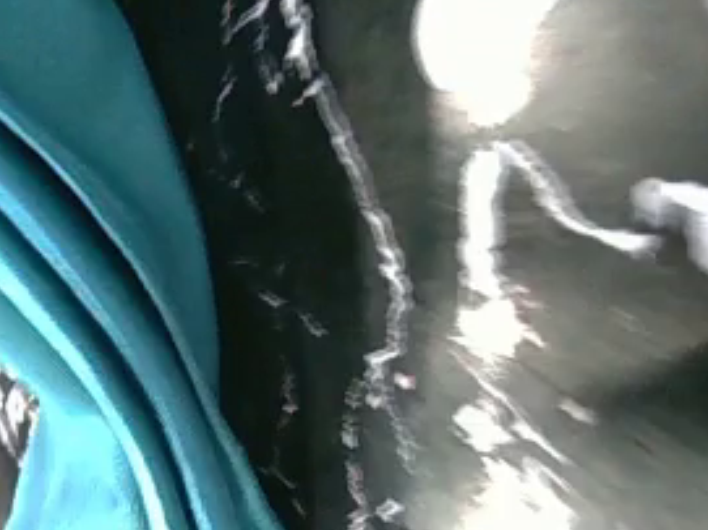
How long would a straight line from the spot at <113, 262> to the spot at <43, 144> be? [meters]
0.022 meters.

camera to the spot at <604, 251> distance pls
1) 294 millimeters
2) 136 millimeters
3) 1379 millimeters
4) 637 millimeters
2

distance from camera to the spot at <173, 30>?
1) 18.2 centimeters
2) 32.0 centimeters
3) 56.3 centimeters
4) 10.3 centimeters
1

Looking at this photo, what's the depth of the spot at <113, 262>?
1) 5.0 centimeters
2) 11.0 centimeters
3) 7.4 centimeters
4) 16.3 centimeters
4

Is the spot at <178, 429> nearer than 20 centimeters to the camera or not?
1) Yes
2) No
1

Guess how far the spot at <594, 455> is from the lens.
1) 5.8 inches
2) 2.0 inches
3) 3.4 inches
1

